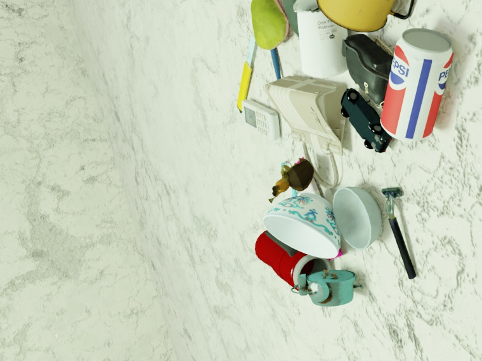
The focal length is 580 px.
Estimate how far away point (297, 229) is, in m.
0.992
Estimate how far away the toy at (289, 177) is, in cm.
103.7
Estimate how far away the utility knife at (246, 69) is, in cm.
123.5
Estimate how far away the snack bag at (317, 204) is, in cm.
110.4
